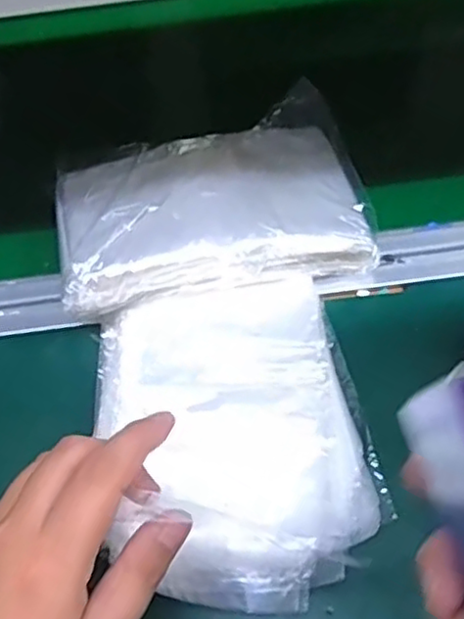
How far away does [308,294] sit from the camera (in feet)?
1.347

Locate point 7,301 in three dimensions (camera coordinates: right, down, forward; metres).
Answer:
(-0.144, -0.005, 0.441)

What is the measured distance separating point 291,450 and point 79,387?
0.140 metres

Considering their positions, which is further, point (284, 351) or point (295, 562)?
point (284, 351)

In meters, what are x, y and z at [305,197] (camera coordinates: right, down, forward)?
(0.046, -0.069, 0.433)

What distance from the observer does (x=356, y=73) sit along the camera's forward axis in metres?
0.660

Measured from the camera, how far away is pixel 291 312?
401 mm

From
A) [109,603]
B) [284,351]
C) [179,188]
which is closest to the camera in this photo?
[109,603]

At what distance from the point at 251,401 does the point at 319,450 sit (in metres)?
0.044

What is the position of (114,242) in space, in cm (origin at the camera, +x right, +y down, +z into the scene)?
(-6.8, -3.8, 39.9)

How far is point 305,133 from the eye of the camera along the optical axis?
471 millimetres

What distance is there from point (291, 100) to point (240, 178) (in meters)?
0.082

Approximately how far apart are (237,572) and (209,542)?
19mm

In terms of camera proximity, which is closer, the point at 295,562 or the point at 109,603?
the point at 109,603

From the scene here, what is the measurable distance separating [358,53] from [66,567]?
543 mm

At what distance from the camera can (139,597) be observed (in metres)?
0.255

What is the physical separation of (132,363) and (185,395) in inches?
1.47

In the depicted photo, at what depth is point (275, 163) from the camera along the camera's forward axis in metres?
0.447

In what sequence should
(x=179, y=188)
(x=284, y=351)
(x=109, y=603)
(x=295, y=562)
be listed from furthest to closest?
(x=179, y=188), (x=284, y=351), (x=295, y=562), (x=109, y=603)

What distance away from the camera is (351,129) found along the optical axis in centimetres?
70.6

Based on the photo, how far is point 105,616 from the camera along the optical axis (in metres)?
0.244

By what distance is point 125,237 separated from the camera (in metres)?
0.402

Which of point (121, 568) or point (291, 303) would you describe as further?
point (291, 303)
